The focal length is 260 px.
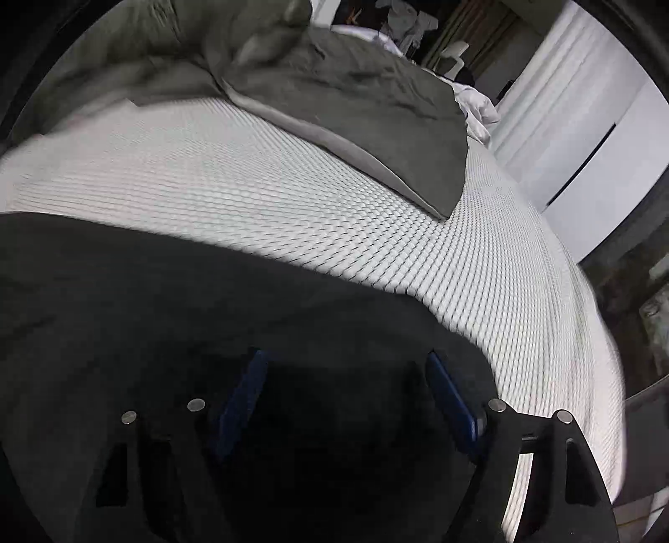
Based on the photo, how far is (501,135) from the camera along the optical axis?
4.738 feet

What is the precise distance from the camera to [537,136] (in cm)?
131.2

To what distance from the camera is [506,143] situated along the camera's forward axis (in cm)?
147.7

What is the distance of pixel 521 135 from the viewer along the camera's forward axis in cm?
138.3

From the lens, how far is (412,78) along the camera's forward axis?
1.891ft

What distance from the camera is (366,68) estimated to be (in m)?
0.489

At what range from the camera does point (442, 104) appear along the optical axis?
0.605m
